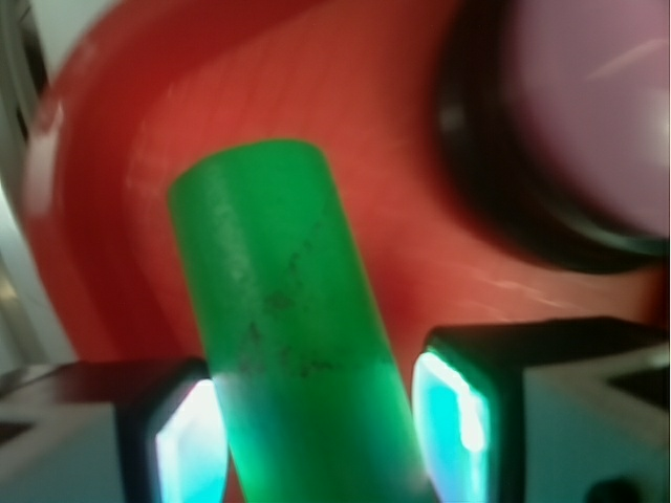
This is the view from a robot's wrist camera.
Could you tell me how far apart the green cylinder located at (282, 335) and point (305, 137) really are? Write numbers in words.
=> five centimetres
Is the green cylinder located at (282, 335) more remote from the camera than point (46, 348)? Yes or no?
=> no
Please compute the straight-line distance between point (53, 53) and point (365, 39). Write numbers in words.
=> nine centimetres
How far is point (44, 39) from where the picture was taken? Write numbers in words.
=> nine centimetres
